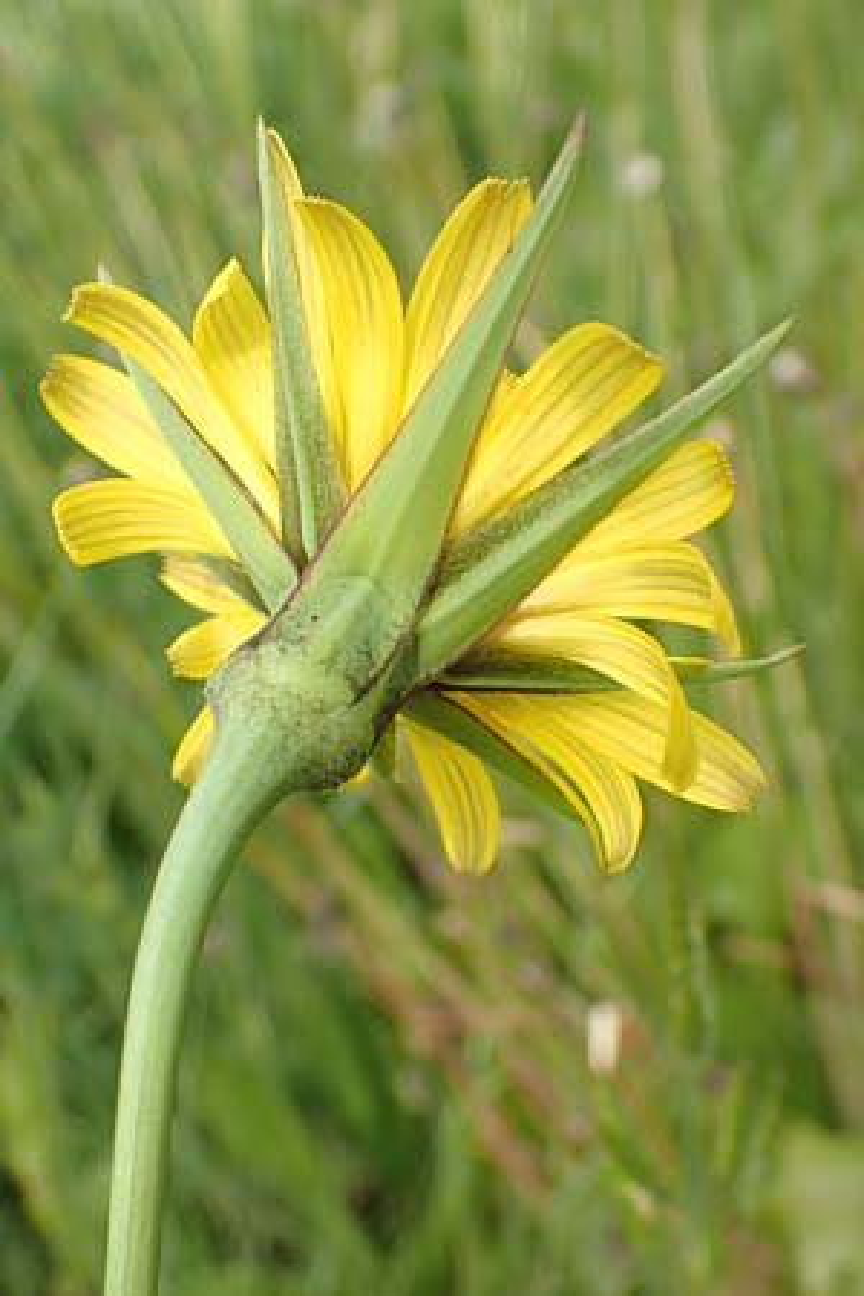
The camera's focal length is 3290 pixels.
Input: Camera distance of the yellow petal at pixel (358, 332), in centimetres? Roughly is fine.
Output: 17 centimeters
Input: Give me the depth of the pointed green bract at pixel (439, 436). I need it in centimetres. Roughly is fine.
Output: 16 centimeters
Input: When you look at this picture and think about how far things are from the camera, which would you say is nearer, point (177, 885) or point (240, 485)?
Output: point (177, 885)
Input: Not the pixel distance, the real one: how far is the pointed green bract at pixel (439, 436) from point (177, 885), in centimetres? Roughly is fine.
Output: 3 centimeters
